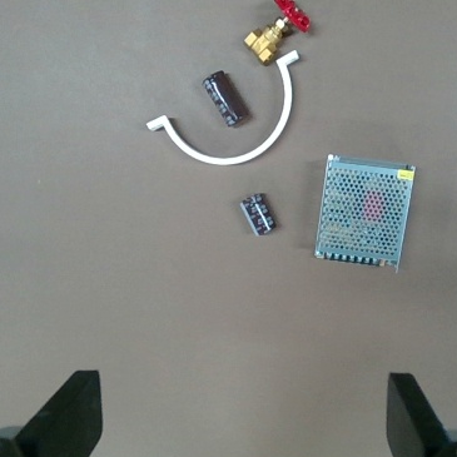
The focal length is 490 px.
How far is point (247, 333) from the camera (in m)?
0.645
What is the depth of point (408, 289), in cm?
62.4
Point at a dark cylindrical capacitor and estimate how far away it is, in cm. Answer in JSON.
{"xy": [218, 85], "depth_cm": 56.5}
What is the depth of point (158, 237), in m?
0.628
